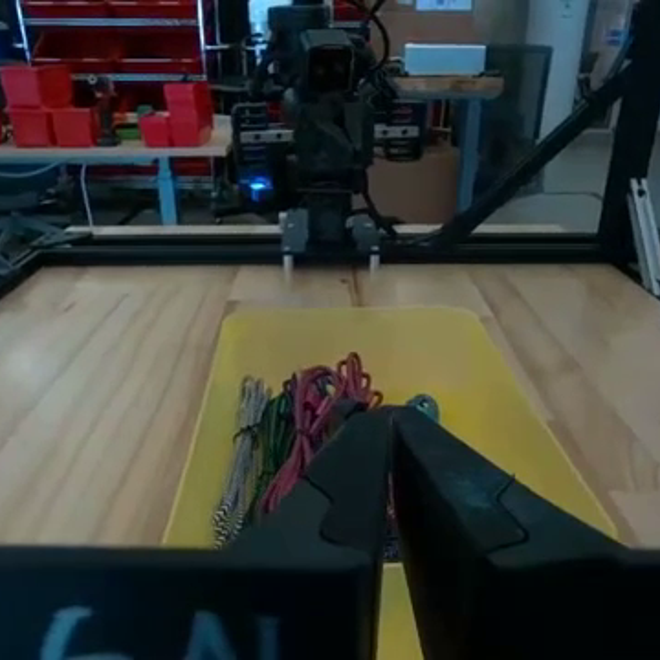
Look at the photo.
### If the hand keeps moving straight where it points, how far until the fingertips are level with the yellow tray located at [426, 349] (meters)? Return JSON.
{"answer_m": 0.333}

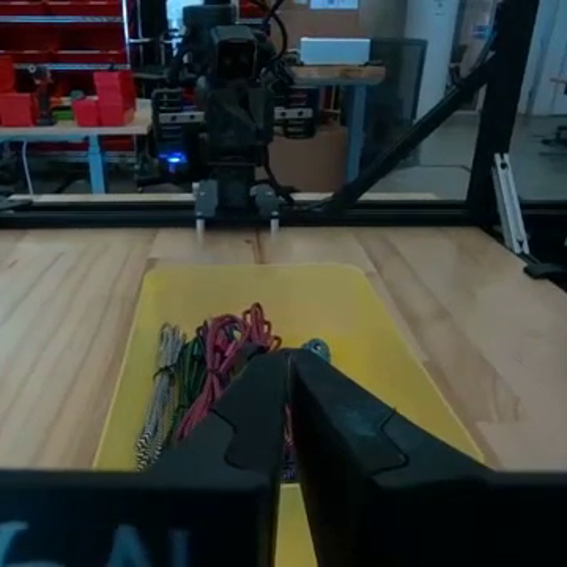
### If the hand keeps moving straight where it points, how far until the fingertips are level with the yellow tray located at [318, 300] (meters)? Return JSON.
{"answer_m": 0.333}

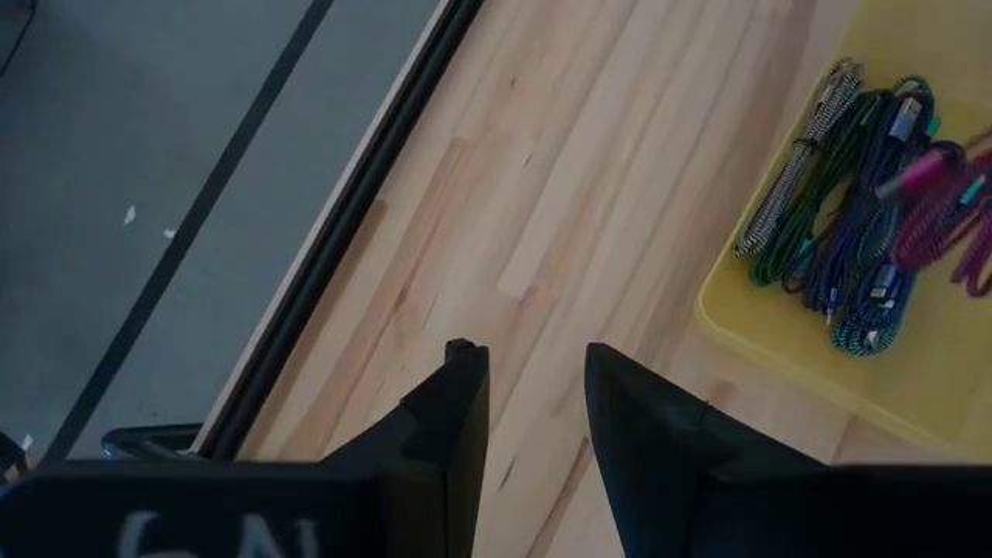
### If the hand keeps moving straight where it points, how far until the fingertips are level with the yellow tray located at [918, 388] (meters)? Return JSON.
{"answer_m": 0.181}

